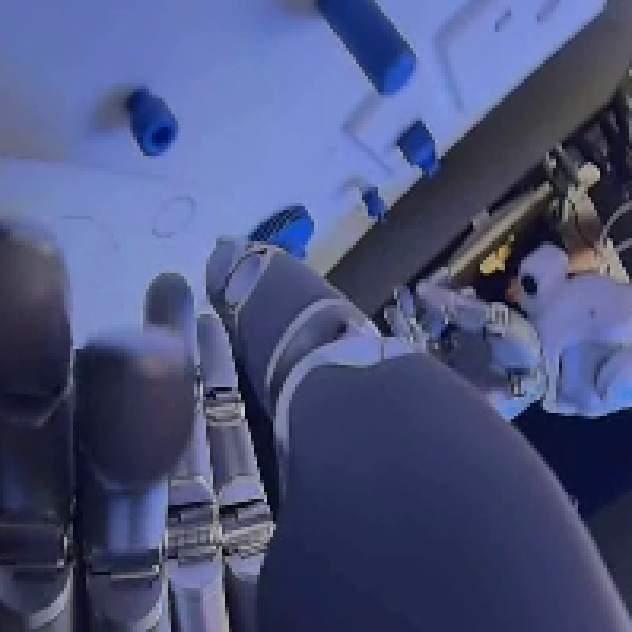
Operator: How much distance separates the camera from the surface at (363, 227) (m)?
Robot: Roughly 0.398 metres
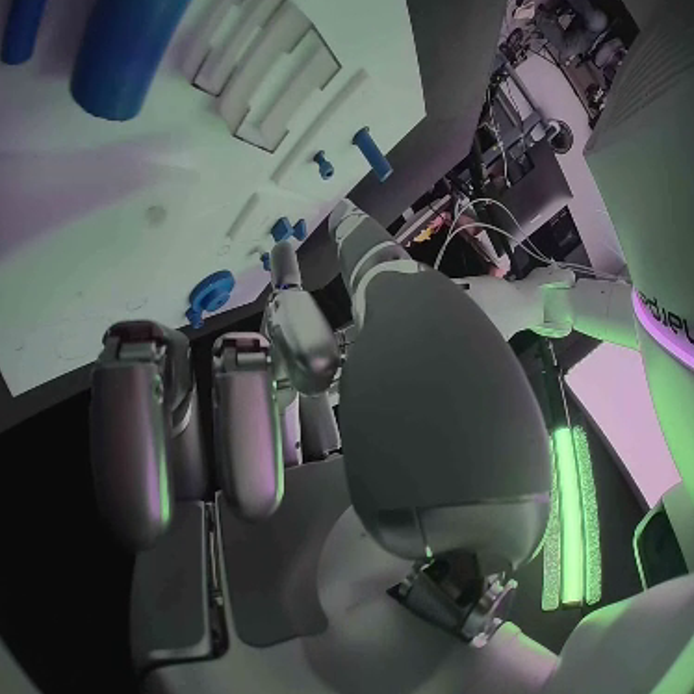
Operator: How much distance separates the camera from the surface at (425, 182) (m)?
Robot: Roughly 0.557 metres
